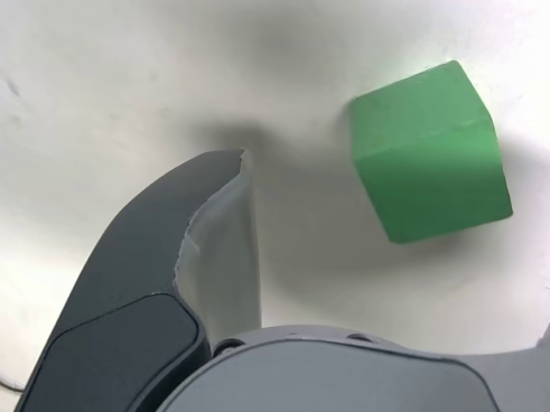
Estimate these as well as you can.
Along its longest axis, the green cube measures 54 mm.
